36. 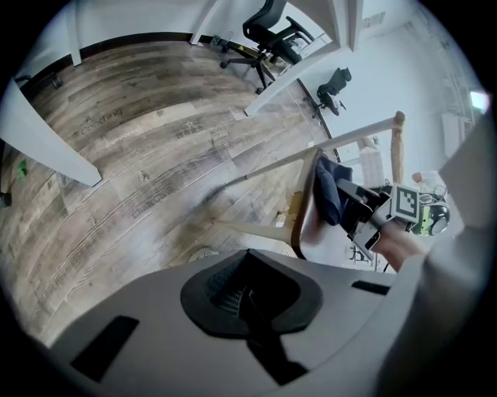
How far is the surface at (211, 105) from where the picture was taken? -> about 56.4 cm
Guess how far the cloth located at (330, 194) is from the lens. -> about 20.1 cm
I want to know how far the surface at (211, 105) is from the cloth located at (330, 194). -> about 73.6 cm
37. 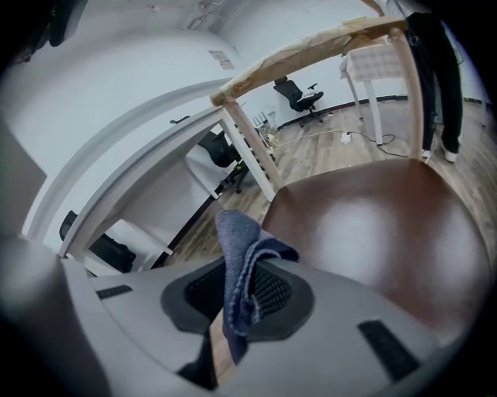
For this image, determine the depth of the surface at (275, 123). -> about 245.1 cm
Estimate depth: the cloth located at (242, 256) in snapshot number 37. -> about 8.6 cm
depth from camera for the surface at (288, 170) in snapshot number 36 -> about 92.4 cm
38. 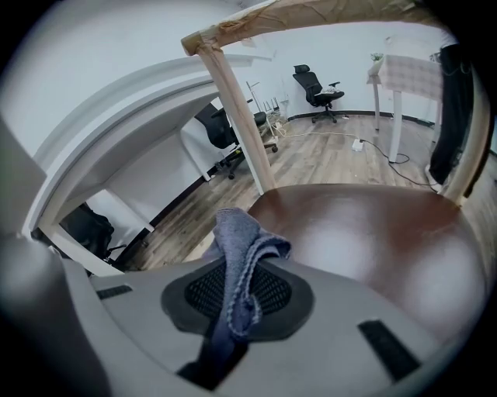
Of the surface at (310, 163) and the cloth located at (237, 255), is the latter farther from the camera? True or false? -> false
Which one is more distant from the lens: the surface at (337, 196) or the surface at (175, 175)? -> the surface at (175, 175)
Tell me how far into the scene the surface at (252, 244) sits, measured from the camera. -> about 9.0 cm
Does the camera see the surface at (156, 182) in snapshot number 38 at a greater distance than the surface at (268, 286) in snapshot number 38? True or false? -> true
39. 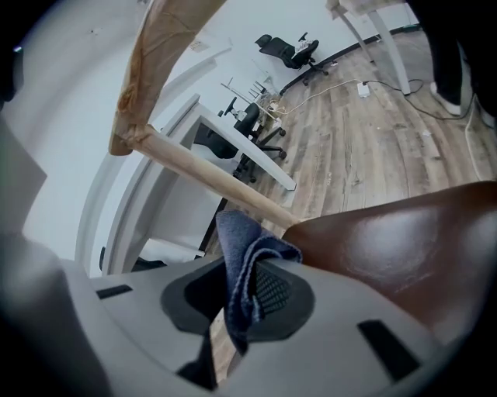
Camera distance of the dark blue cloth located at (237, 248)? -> about 8.9 cm
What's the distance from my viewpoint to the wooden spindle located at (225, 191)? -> about 12.5 cm
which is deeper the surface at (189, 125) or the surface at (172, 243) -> the surface at (172, 243)
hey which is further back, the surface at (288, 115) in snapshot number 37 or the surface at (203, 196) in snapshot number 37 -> the surface at (288, 115) in snapshot number 37
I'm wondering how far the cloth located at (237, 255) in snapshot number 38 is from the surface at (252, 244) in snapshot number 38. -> about 1.4 cm
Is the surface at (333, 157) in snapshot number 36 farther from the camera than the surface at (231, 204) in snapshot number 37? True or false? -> true
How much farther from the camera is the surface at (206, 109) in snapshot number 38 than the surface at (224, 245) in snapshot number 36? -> 54.3 cm
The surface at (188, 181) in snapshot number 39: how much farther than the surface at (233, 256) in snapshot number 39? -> about 121.0 cm
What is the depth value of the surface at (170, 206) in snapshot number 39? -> about 119.3 cm
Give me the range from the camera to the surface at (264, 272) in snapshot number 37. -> about 7.8 cm
